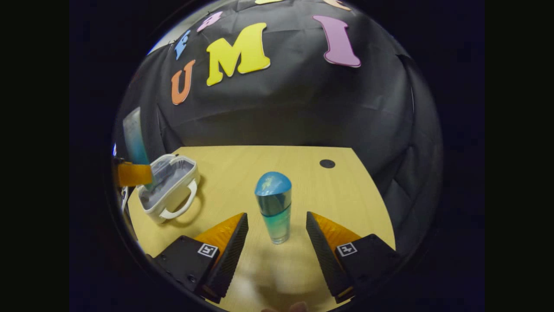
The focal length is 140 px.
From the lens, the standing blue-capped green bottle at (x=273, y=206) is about 126 millimeters away.
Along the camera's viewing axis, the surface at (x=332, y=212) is 254 millimeters out.
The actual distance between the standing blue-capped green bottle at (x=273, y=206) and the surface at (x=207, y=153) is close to 594 millimeters.
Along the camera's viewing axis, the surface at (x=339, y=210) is 254 millimeters out.
